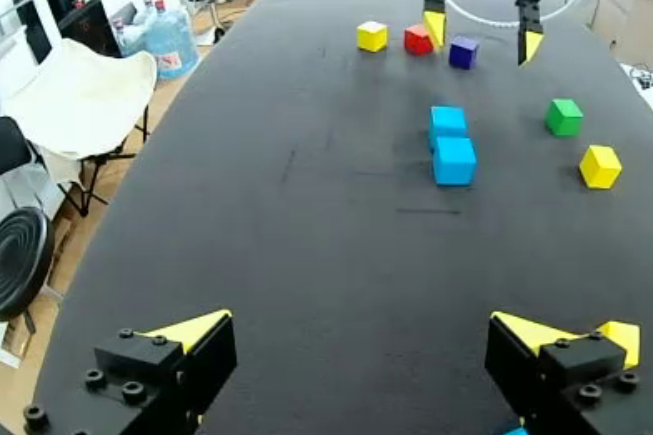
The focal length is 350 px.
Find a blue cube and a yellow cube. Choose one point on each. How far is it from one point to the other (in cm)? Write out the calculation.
Blue cube: pixel (455, 157), depth ≈ 28.3 cm
Yellow cube: pixel (600, 165), depth ≈ 27.5 cm
Offset across the image ≈ 14.8 cm
Depth offset = 28.3 - 27.5 = 0.8 cm
Distance = sqrt(offset across the image^2 + depth offset^2) = sqrt(14.8^2 + 0.8^2) = 14.8 cm
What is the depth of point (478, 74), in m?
0.42
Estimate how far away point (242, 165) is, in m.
0.32
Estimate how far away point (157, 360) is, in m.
0.06
